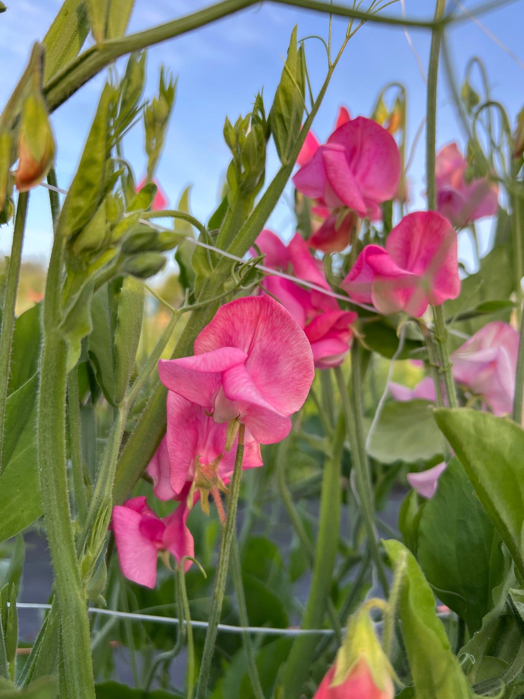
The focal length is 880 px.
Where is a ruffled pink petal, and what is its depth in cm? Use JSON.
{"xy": [264, 349], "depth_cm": 25.5}
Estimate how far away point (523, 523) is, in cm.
25.6
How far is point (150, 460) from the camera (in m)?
0.278
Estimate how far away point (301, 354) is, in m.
0.251
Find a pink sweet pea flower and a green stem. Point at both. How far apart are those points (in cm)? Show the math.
Pink sweet pea flower: at (247, 367), depth: about 25.7 cm
Green stem: at (360, 467), depth: about 34.6 cm
Difference in the image plane: about 6.0 cm
Depth difference = 34.6 - 25.7 = 8.9 cm
Straight-line distance = sqrt(difference in the image plane^2 + depth difference^2) = sqrt(6.0^2 + 8.9^2) = 10.7 cm
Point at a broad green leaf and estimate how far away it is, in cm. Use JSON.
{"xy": [459, 547], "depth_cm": 29.3}
